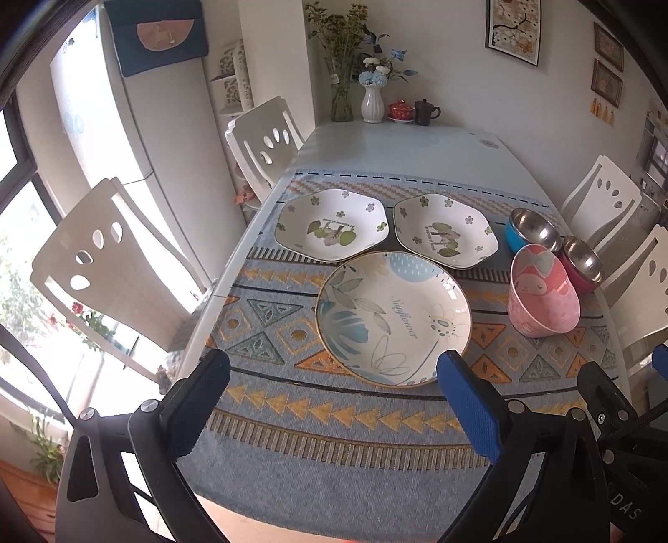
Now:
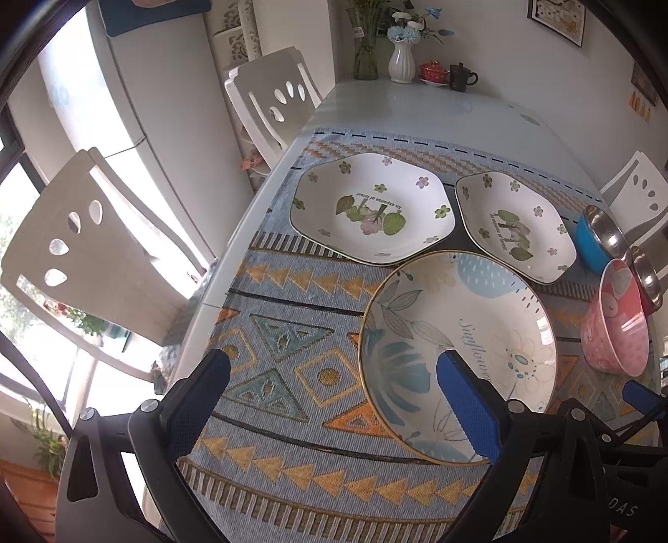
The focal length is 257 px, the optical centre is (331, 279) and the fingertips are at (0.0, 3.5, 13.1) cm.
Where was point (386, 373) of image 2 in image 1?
[336, 329]
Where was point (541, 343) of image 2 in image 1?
[459, 311]
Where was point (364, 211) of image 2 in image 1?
[327, 230]
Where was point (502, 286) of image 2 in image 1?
[425, 273]
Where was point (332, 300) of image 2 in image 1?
[303, 288]
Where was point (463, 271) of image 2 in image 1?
[394, 264]
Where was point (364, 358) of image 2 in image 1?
[319, 320]
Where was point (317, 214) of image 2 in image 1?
[294, 233]
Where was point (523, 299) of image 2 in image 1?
[442, 281]
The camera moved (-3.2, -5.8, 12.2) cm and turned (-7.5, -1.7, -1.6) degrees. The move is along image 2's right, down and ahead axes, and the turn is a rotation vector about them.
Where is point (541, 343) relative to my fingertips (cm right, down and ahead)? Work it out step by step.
Same point in image 1: (459, 311)
Lens distortion: too large to triangulate
Depth by eye: about 18.7 cm
Right of the camera: about 21.1 cm
Down from the camera: about 6.5 cm
Offset = (right, down, depth) - fingertips = (21.1, 6.5, 18.7) - (0.0, 3.5, 13.1) = (21.1, 3.0, 5.6) cm
Between the fingers? no
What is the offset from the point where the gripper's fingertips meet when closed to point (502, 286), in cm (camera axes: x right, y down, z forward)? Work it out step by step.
Same point in image 1: (425, 273)
Lens distortion: too large to triangulate
Depth by eye: about 22.8 cm
Right of the camera: about 18.0 cm
Down from the camera: about 0.8 cm
Offset = (right, down, depth) - fingertips = (18.0, 0.8, 22.8) - (0.0, 3.5, 13.1) = (18.0, -2.7, 9.7) cm
Between the fingers? no
